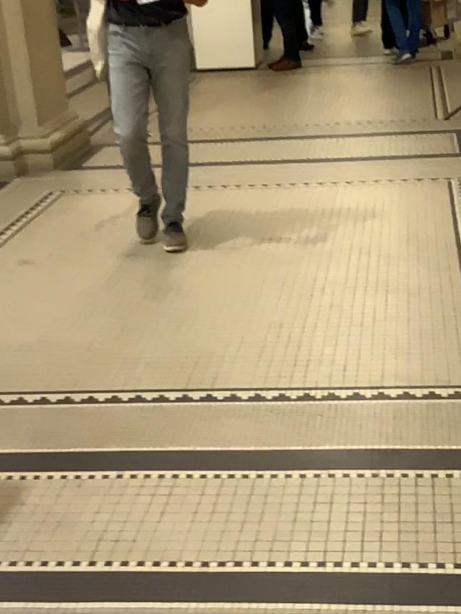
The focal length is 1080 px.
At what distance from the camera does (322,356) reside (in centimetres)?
373

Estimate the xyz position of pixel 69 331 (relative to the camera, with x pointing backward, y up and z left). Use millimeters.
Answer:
(-4153, -92, 609)

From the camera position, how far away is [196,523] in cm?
282

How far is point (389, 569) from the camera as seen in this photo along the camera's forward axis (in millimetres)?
2555

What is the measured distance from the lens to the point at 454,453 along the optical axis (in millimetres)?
3050

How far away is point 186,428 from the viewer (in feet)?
10.9

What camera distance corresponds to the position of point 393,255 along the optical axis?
15.3 feet

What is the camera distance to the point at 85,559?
2703 mm

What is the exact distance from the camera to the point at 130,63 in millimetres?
4846

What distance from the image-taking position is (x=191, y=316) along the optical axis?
419 cm
